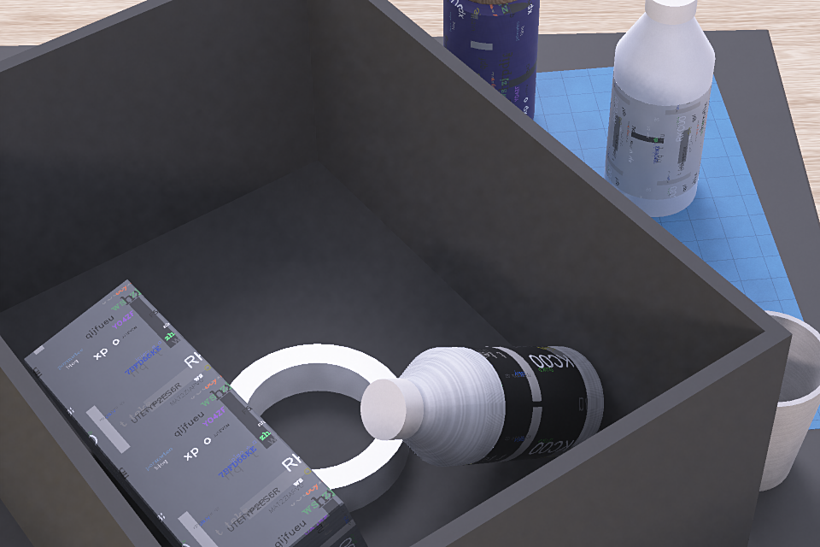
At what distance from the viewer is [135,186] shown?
1.039 metres

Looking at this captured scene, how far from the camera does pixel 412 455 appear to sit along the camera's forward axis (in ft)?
3.120

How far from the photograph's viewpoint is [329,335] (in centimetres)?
101.5

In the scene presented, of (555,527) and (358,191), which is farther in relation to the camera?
(358,191)

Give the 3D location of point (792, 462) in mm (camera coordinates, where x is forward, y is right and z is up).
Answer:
(928, 206, -102)

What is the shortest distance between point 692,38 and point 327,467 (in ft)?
1.077

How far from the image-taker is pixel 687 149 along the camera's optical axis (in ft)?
3.452

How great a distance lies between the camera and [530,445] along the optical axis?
88.9 centimetres

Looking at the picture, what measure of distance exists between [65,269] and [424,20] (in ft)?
4.332

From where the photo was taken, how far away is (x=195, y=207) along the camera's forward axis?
1081mm

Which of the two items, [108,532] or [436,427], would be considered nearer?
[108,532]

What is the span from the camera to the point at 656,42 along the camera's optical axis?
1.006 m

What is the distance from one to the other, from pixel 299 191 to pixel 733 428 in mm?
393

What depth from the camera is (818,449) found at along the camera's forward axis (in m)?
0.955

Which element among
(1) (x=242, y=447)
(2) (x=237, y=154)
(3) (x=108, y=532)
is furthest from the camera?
(2) (x=237, y=154)

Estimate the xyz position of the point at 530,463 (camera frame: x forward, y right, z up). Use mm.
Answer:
(946, 66, -104)

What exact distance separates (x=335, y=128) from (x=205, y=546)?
0.362 metres

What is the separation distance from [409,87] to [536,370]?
18.8 cm

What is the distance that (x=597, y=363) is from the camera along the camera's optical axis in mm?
931

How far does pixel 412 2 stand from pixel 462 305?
1354 millimetres

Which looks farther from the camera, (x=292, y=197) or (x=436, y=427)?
(x=292, y=197)

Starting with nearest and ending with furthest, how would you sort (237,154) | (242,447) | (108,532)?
(108,532) → (242,447) → (237,154)

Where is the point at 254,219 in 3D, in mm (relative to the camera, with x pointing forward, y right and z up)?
(1086, -98, 34)
